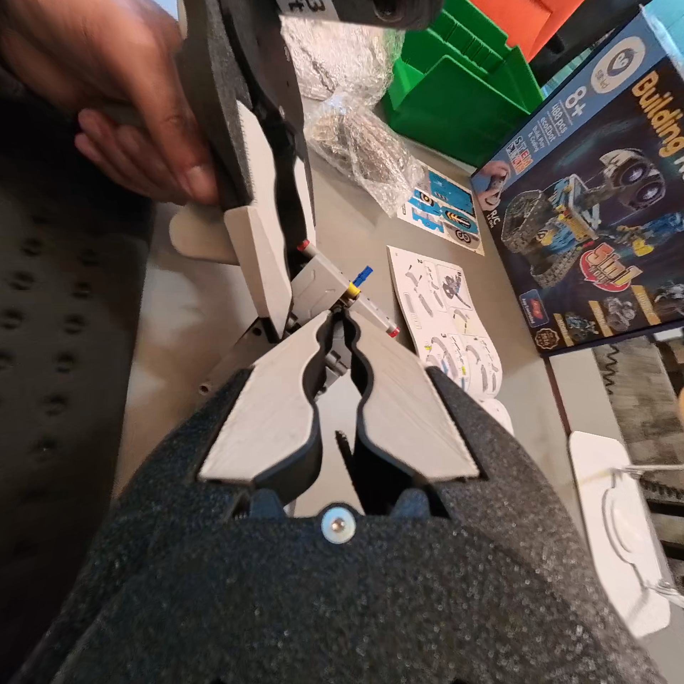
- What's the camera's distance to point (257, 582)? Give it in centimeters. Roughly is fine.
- roughly 4 cm
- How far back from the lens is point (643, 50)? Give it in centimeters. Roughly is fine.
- roughly 30 cm
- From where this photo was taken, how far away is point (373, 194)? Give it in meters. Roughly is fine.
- roughly 0.32 m
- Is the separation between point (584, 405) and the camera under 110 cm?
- yes
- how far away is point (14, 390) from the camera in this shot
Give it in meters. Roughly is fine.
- roughly 0.14 m
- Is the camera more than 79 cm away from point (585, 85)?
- no
